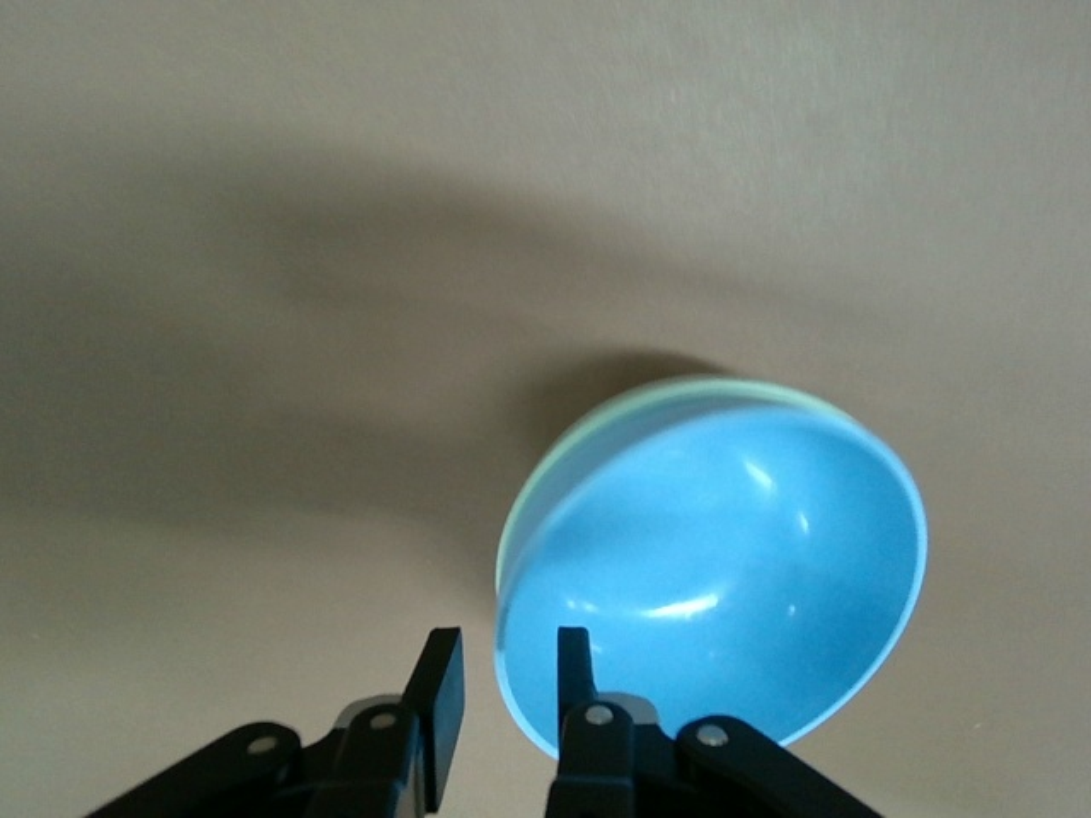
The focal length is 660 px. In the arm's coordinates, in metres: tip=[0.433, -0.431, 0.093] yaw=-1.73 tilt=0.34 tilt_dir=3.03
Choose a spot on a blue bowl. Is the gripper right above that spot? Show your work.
Blue bowl: pixel (716, 573)
Where the gripper would land: (512, 603)
Gap right in the image ≈ 0.075 m
Gap up in the image ≈ -0.036 m (measured in the arm's xy plane; from this camera angle, the point appears above the landing spot)
Image right, in the arm's axes = (cos(yaw), sin(yaw)) = (cos(-1.73), sin(-1.73)) = (-0.159, -0.987)
Image up, in the arm's axes = (-sin(yaw), cos(yaw)) = (0.987, -0.159)
Move = gap right · image right + gap up · image up = 0.075 · (-0.159, -0.987) + (-0.036) · (0.987, -0.159) = (-0.047, -0.068) m
Target = tip + move = (0.433, -0.431) + (-0.047, -0.068) = (0.386, -0.499) m
Length of the move = √((-0.047)² + (-0.068)²) = 0.083 m
Lined up (within 0.02 m)? 0.083 ≥ 0.02, so no
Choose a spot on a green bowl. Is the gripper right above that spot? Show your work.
Green bowl: pixel (544, 484)
Where the gripper would land: (512, 603)
Gap right in the image ≈ 0.010 m
Gap up in the image ≈ 0.018 m
Image right, in the arm's axes = (cos(yaw), sin(yaw)) = (cos(-1.73), sin(-1.73)) = (-0.159, -0.987)
Image up, in the arm's axes = (-sin(yaw), cos(yaw)) = (0.987, -0.159)
Move = gap right · image right + gap up · image up = 0.010 · (-0.159, -0.987) + 0.018 · (0.987, -0.159) = (0.016, -0.013) m
Target = tip + move = (0.433, -0.431) + (0.016, -0.013) = (0.449, -0.444) m
Length of the move = √(0.016² + (-0.013)²) = 0.021 m
Lined up (within 0.02 m)? 0.021 ≥ 0.02, so no
